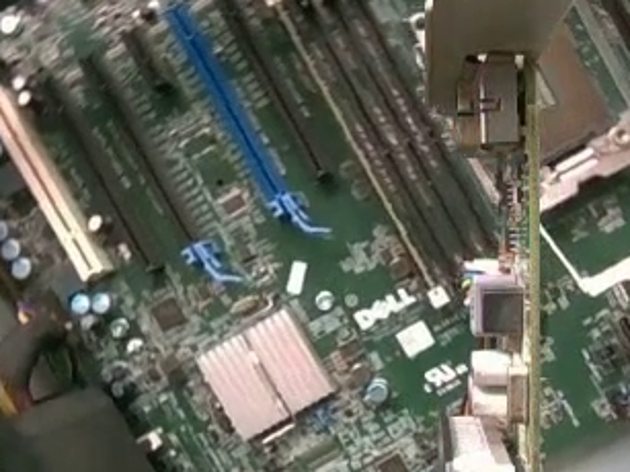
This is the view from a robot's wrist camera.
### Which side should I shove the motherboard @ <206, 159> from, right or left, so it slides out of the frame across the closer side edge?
Right

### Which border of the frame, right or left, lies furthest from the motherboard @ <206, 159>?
Right

